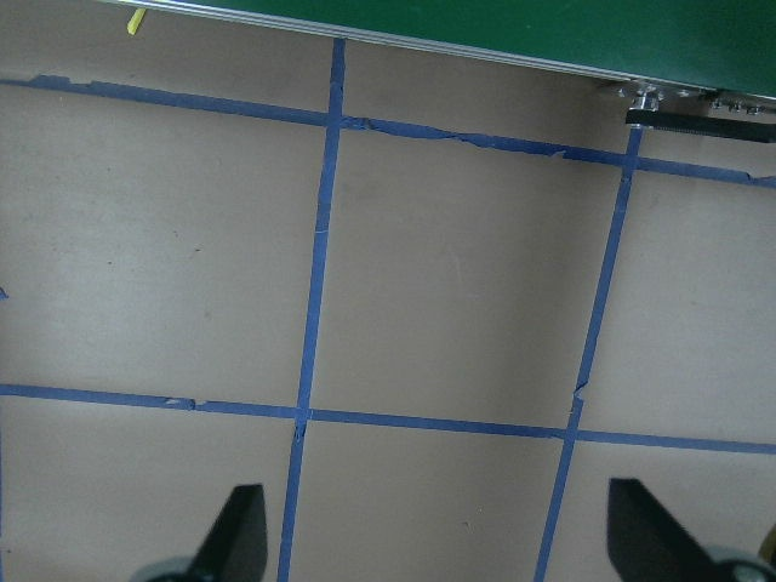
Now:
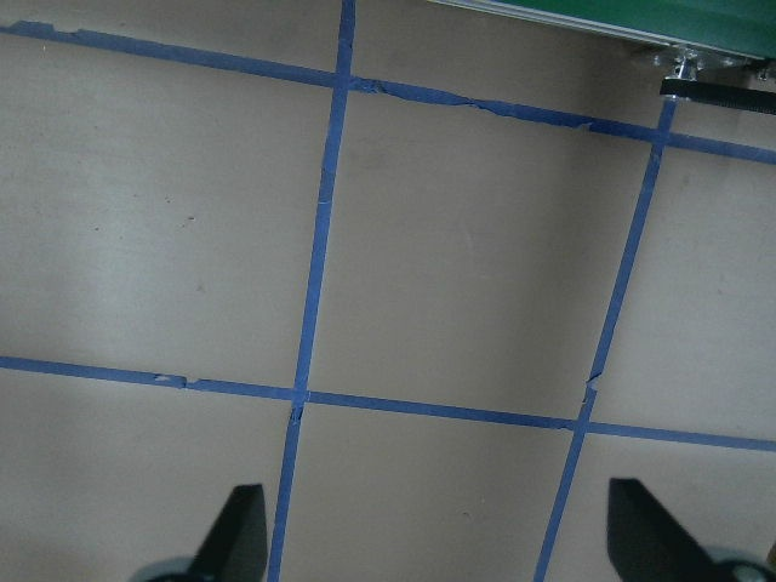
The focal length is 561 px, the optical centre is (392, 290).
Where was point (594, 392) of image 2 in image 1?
[581, 401]
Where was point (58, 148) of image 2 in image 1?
[74, 189]
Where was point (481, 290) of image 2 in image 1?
[470, 308]
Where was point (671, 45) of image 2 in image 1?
[631, 80]
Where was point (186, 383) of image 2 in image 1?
[195, 405]
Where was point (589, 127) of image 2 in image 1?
[563, 155]
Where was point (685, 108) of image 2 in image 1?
[650, 135]
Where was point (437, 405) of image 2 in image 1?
[433, 419]
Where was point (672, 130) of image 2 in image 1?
[639, 155]
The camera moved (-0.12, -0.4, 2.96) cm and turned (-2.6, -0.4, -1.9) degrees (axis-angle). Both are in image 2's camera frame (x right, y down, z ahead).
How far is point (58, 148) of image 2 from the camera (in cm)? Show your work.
In image 1: (74, 189)
Lens distortion: small
Without the rotation = (74, 189) rotated by (2.6, 0.4, 1.9) degrees = (80, 152)
Disparity in x = 80 - 58 = 22 px
Pixels from centre = 80 - 392 = -312 px
Depth = (focal length * move right - pixels from centre * move ahead) / disparity = (561 * (-0.12) - (-312) * 2.96) / 22 = (-67.32 - (-923.52)) / 22 = 856.2 / 22 = 38.9 cm
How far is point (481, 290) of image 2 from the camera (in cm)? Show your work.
In image 1: (470, 308)
Lens distortion: small
Without the rotation = (470, 308) rotated by (2.6, 0.4, 1.9) degrees = (474, 285)
Disparity in x = 474 - 481 = -7 px, too small to triangulate
Estimated depth: about 44.0 cm
